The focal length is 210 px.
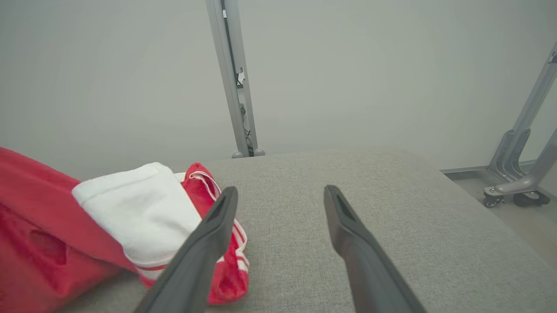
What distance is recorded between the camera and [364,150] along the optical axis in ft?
1.48

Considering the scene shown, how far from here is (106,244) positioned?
0.20 m

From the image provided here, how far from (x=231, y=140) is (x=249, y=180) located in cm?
39.4

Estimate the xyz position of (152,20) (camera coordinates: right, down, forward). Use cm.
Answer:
(-31.6, -38.7, 52.8)

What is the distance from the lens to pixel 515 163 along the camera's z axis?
795 millimetres

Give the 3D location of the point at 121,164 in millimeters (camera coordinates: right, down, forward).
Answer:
(-536, -33, 729)

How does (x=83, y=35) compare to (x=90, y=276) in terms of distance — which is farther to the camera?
(x=83, y=35)

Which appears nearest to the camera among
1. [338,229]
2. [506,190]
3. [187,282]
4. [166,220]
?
[187,282]

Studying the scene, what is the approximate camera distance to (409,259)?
0.740 ft

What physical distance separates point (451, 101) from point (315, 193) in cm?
68.7

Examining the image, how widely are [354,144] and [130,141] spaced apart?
0.75 m

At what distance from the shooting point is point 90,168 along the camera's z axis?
726mm

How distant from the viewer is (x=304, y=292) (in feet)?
0.66

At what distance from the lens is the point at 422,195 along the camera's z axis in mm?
313

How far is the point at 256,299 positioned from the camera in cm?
19.8

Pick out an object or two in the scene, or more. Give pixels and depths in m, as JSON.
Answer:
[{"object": "garment", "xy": [131, 213], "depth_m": 0.184}, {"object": "grey metal post", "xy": [233, 87], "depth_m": 0.637}]

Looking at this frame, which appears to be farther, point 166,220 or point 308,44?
point 308,44

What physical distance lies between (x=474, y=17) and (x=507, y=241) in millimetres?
670
